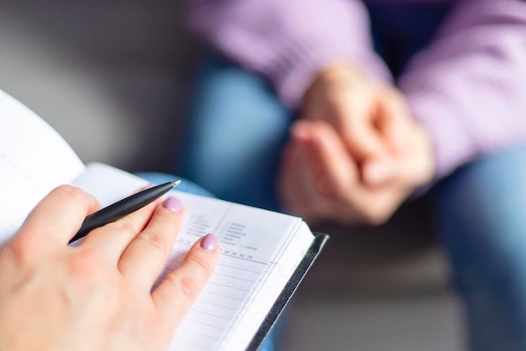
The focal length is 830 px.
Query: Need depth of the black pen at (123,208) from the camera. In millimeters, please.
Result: 487 millimeters.
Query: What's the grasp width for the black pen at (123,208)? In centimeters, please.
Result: 0.9 centimeters.
